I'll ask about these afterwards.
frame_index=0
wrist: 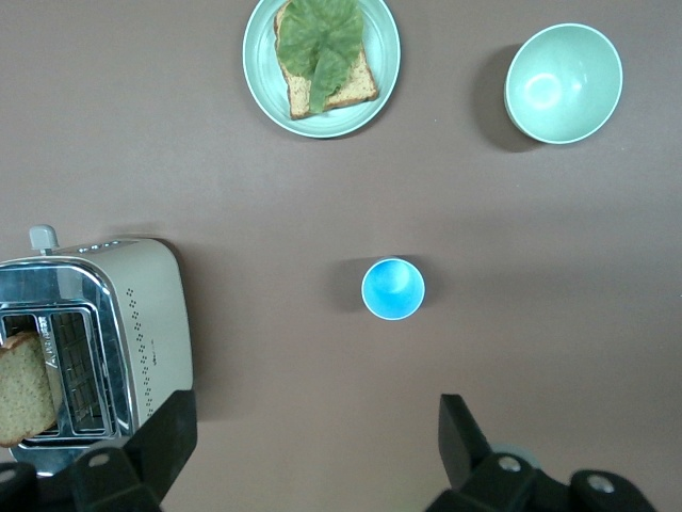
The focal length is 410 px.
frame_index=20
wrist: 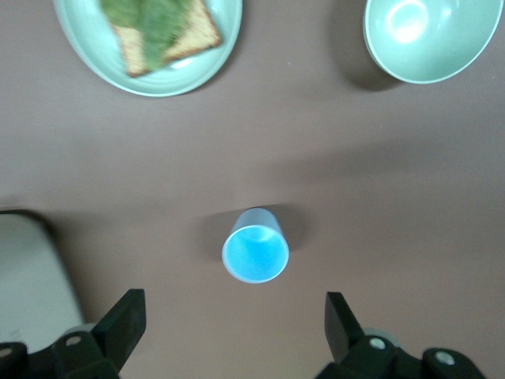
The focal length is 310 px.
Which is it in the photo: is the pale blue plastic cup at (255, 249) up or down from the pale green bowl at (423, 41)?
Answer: Down.
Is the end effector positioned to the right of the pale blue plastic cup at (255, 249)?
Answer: No.
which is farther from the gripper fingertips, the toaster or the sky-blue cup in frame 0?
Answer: The sky-blue cup.
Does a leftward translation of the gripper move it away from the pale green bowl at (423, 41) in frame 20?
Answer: Yes.
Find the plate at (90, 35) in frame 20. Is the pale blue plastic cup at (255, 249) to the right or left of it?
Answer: Right.
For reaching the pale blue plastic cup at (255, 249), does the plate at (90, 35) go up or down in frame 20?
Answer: Down.
